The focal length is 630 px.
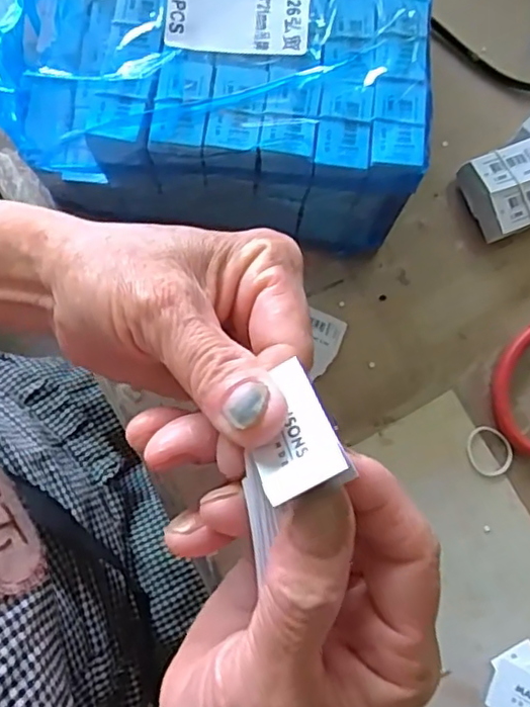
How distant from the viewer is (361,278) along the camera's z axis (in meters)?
0.322

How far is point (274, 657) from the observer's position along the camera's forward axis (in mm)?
161

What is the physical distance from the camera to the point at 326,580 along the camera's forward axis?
160 millimetres

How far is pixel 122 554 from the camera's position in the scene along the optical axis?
1.329 ft

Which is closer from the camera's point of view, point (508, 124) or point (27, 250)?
point (27, 250)

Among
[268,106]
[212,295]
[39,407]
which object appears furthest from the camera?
[39,407]

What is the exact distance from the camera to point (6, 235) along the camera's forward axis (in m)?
0.222

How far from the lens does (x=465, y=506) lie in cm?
30.2

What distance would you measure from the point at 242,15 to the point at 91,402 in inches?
11.54

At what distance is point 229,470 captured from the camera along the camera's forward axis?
0.180 m

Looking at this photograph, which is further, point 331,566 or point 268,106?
point 268,106

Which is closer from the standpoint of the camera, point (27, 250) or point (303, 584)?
point (303, 584)

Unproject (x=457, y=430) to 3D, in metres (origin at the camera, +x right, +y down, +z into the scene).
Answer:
(0.094, 0.037, 0.309)

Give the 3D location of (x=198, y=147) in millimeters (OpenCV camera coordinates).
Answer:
(-27, -84, 253)

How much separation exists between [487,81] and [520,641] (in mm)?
286

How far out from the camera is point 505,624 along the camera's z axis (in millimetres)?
291

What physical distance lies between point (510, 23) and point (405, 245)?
14.9 cm

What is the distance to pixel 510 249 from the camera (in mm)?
332

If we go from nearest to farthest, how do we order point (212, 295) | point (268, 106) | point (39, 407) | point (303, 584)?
point (303, 584) < point (212, 295) < point (268, 106) < point (39, 407)

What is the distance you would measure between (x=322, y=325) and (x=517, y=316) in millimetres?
101

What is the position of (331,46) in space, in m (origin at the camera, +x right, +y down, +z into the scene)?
(0.028, -0.130, 0.262)

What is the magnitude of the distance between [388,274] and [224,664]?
20.9 centimetres

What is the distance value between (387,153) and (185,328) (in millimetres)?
126
